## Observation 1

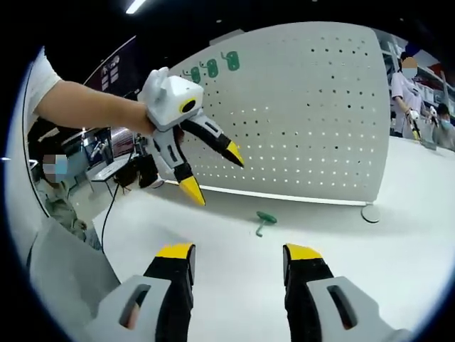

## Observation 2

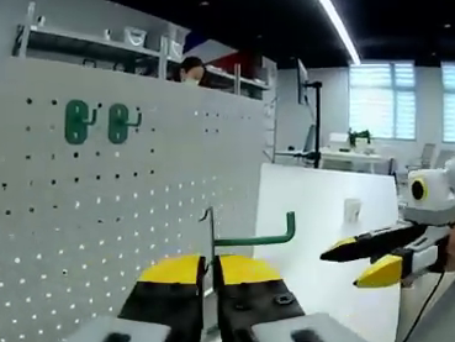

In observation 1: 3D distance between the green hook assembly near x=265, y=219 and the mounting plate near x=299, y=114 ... 21.1 cm.
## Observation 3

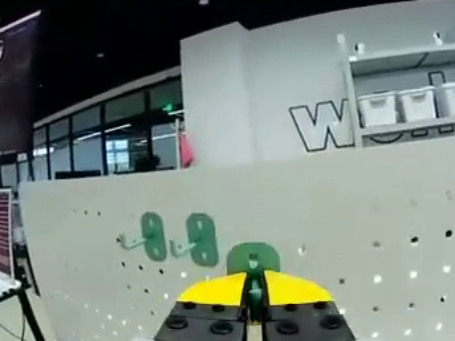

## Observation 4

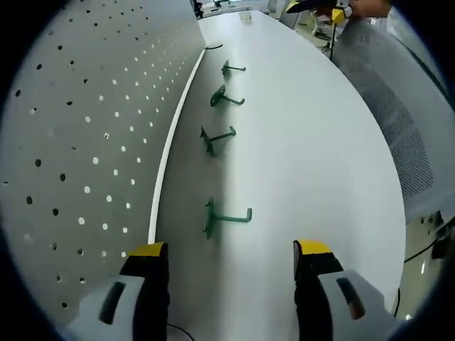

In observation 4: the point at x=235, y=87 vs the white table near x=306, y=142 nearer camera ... The white table near x=306, y=142.
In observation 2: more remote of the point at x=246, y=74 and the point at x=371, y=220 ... The point at x=246, y=74.
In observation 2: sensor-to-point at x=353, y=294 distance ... 44.6 cm.
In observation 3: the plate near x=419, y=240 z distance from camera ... 14.9 cm.
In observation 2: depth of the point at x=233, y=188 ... 48.0 cm.
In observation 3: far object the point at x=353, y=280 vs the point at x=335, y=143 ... The point at x=335, y=143.
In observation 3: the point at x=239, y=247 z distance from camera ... 12.7 cm.
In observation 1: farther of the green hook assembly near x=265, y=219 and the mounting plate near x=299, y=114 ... The green hook assembly.
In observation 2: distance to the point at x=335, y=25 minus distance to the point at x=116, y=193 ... 278.9 cm.
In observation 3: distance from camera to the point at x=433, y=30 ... 193.4 cm.
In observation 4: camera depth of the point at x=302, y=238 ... 13.0 cm.
